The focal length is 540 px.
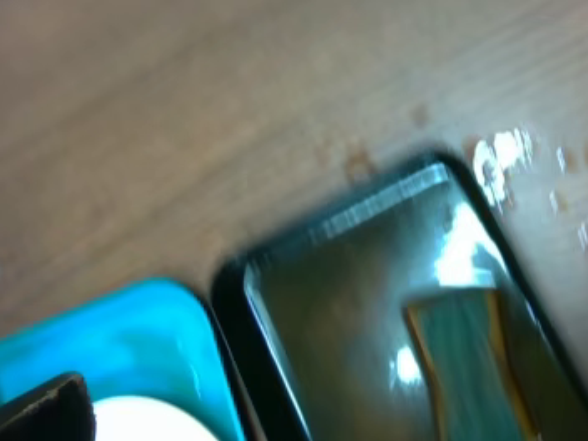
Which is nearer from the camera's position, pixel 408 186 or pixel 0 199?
pixel 408 186

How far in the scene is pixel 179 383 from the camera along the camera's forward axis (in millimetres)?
412

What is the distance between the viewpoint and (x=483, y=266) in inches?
12.99

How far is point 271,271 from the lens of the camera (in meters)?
0.389

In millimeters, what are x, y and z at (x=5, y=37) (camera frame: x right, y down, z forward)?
(-262, -168, 518)

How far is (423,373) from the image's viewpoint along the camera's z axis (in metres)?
0.340

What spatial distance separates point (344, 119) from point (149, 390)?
248mm

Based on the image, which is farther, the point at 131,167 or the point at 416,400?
the point at 131,167

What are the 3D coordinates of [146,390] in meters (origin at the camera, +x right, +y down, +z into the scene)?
(-0.109, 0.127, 0.424)

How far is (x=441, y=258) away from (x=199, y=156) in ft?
0.656

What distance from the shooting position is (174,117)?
1.431ft

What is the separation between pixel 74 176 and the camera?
0.472 meters

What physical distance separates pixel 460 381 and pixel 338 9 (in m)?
0.269

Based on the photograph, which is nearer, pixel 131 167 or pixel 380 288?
pixel 380 288

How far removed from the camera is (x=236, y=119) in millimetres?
413

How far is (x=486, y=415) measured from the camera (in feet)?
1.058

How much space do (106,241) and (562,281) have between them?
34.2cm

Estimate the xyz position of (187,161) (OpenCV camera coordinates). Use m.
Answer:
(-0.080, -0.046, 0.428)

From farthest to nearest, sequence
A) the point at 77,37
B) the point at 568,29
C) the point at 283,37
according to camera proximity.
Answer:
the point at 77,37 > the point at 283,37 > the point at 568,29

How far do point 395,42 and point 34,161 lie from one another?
1.073 feet

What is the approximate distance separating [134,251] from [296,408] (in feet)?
0.582

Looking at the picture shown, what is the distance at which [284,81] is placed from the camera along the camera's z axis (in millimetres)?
399

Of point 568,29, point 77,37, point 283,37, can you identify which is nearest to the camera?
point 568,29
